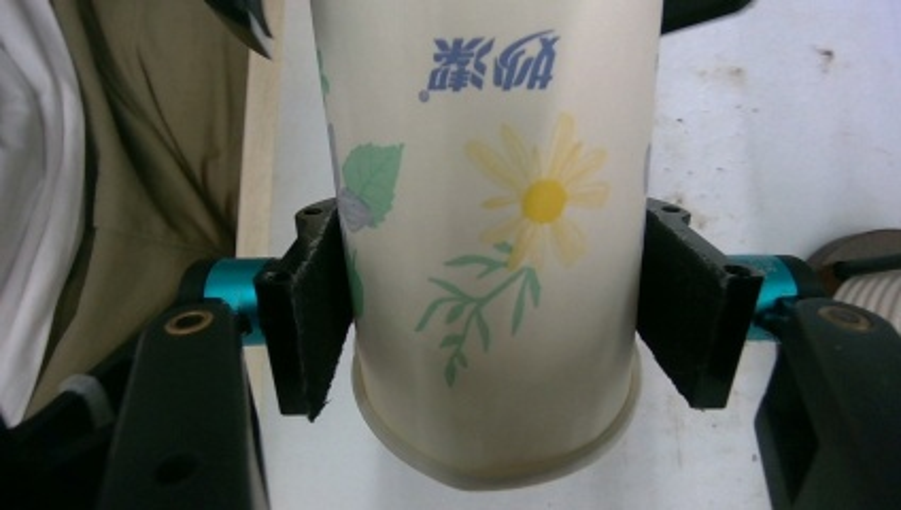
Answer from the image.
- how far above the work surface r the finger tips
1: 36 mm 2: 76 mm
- 2
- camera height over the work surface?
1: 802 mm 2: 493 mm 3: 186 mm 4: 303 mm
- 3
